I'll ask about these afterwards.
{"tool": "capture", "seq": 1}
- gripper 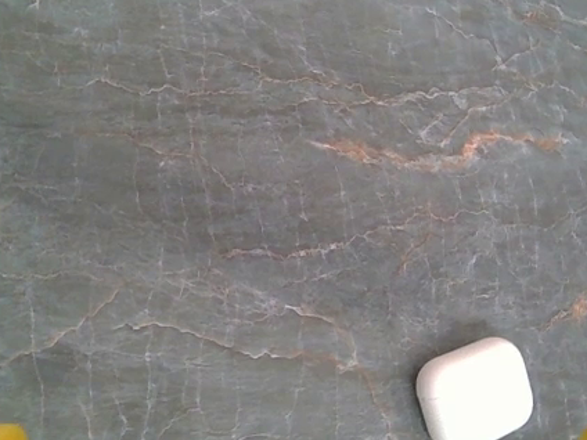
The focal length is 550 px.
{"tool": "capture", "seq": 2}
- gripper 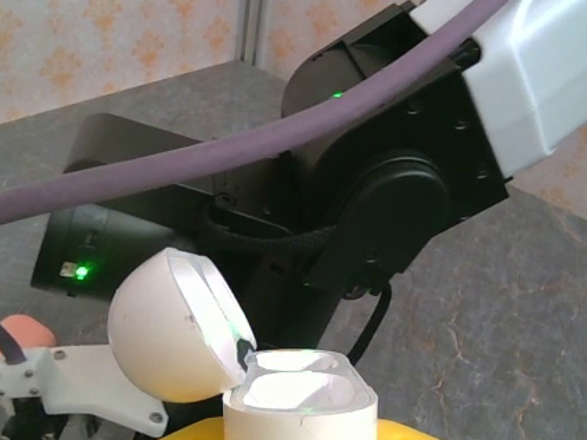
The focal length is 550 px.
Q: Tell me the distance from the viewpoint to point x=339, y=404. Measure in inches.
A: About 2.7 inches from the camera.
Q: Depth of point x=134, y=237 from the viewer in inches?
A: The depth is 7.5 inches.
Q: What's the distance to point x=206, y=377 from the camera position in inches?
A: Close to 2.7 inches.
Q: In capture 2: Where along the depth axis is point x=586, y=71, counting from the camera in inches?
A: The depth is 6.9 inches.
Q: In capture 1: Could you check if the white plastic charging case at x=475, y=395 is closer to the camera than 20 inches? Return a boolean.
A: true
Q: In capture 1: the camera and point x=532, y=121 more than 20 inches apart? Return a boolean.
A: false
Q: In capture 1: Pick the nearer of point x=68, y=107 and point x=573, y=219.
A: The closer one is point x=68, y=107.
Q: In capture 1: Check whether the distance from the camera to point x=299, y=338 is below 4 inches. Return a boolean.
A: false
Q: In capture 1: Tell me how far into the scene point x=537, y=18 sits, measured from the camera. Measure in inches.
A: The camera is 14.1 inches from point x=537, y=18.
